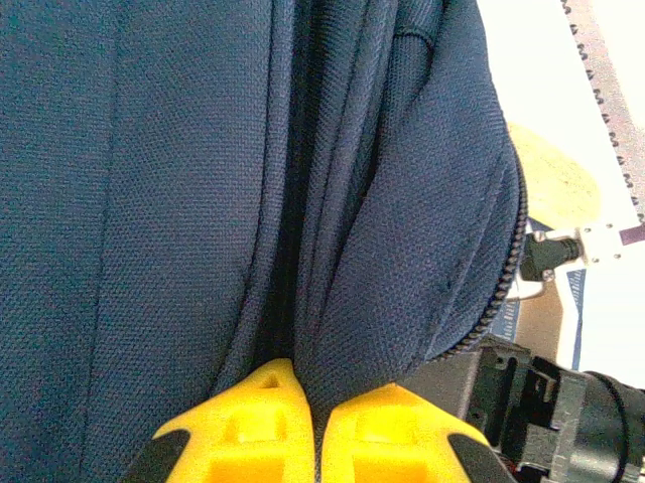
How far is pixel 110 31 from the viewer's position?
0.09m

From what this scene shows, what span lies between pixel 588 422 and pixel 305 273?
0.17 m

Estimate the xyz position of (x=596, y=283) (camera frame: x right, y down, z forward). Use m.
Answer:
(0.293, 0.040, 0.409)

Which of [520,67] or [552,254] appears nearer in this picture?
[552,254]

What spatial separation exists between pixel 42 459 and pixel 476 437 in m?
0.09

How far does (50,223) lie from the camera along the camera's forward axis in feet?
0.28

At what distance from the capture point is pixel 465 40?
0.257ft

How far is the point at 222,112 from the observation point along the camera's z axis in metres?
0.08

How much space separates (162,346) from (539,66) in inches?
17.57

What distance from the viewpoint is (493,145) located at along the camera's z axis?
0.07 metres

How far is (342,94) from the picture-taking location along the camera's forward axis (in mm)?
78

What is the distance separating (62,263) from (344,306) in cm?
6.3

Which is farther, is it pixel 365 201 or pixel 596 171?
pixel 596 171

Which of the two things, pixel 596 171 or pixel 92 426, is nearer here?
pixel 92 426

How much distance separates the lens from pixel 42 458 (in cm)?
8.5

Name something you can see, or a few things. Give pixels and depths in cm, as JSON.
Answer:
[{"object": "student bag", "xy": [192, 201], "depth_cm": 8.1}]

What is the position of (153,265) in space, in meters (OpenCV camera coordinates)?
(-0.033, 0.004, 0.081)

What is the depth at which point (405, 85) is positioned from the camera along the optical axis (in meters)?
0.08
